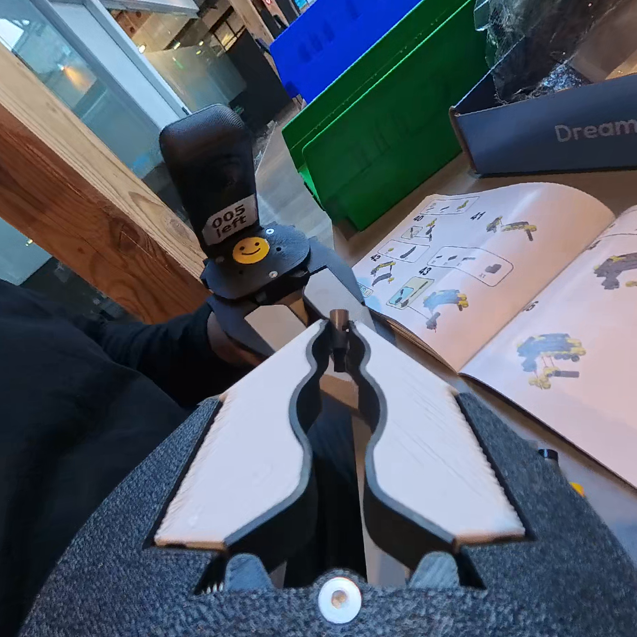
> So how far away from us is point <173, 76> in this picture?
I'd estimate 528.4 centimetres.
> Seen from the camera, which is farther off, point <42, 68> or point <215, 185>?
Point <42, 68> is farther.
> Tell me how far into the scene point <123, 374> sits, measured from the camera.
It's 31.1 centimetres away.
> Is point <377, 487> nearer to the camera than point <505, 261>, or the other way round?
Pretty sure it's point <377, 487>.
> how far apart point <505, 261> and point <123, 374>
29.6 centimetres
